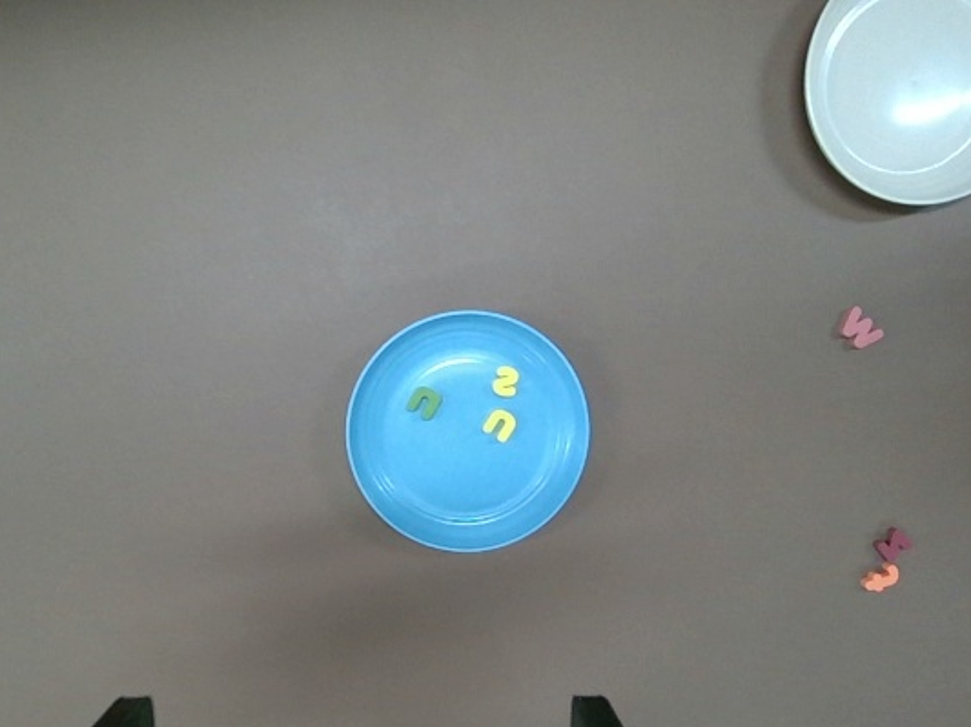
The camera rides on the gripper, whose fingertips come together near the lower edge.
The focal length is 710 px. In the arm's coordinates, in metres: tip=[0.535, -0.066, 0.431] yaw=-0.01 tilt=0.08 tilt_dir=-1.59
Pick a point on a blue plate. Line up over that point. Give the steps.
Blue plate: pixel (423, 492)
Spot straight below the gripper: (398, 431)
Error right in the picture ≈ 0.020 m
Error up in the picture ≈ -0.053 m
Picture right, in the arm's axes = (cos(yaw), sin(yaw)) = (cos(-0.01), sin(-0.01)) = (1.000, -0.010)
Picture up, in the arm's axes = (-sin(yaw), cos(yaw)) = (0.010, 1.000)
Move = error right × picture right + error up × picture up = 0.020 × (1.000, -0.010) + (-0.053) × (0.010, 1.000) = (0.019, -0.053) m
Target = tip + move = (0.535, -0.066) + (0.019, -0.053) = (0.554, -0.119) m
Length of the move = √(0.019² + (-0.053)²) = 0.056 m
Lined up before moving (within 0.02 m)? 0.056 ≥ 0.02, so no
